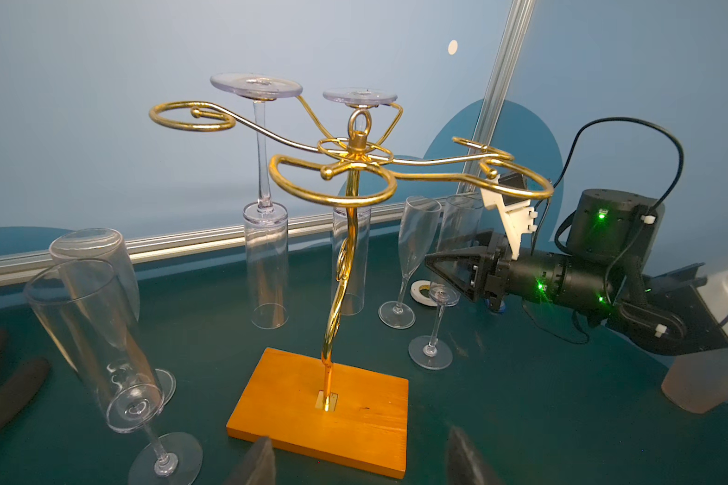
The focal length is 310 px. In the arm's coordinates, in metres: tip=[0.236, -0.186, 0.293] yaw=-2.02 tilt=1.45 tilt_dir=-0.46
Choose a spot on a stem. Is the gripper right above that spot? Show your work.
Stem: at (264, 201)
Spot straight below the gripper: below the picture
Error right in the picture ≈ -0.086 m
Error up in the picture ≈ 0.243 m
Picture right, in the arm's axes = (cos(yaw), sin(yaw)) = (cos(-2.02), sin(-2.02)) = (-0.434, -0.901)
Picture up, in the arm's axes = (-sin(yaw), cos(yaw)) = (0.901, -0.434)
Move = error right × picture right + error up × picture up = -0.086 × (-0.434, -0.901) + 0.243 × (0.901, -0.434) = (0.256, -0.028) m
New position = tip + move = (0.236, -0.186) + (0.256, -0.028) = (0.492, -0.214) m
Length of the move = √(0.256² + (-0.028)²) = 0.258 m
Lined up (within 0.02 m)? 0.258 ≥ 0.02, so no
